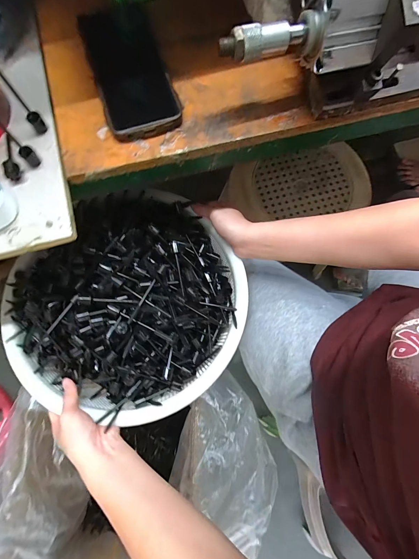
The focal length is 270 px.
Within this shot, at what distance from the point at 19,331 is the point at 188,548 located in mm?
335

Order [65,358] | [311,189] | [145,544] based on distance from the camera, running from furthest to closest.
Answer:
[311,189] > [65,358] > [145,544]

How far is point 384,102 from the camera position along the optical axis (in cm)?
29.7

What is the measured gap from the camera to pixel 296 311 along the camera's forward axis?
1.242 ft

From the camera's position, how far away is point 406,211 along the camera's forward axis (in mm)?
278

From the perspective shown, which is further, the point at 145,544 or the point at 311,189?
the point at 311,189

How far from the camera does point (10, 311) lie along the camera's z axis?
1.274 feet

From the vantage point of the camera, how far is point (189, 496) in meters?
0.445

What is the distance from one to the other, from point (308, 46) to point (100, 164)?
0.747 feet

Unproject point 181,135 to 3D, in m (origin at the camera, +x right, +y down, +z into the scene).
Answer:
(-0.030, -0.156, 0.291)

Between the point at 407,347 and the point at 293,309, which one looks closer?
the point at 407,347

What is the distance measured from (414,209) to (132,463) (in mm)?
409

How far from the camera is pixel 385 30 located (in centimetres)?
23.2

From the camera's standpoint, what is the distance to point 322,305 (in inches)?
15.44

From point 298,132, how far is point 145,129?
17.1cm

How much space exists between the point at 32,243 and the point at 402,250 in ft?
1.250

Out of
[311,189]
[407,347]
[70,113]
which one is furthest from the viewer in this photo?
[311,189]

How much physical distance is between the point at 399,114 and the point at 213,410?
50.8 cm

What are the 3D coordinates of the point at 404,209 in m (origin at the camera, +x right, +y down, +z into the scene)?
(0.206, -0.074, 0.280)

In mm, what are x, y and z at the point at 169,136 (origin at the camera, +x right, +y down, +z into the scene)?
(-44, -155, 291)

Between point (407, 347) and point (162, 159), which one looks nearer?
point (407, 347)

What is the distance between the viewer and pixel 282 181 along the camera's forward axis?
63.0cm

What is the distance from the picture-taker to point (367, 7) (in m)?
0.219
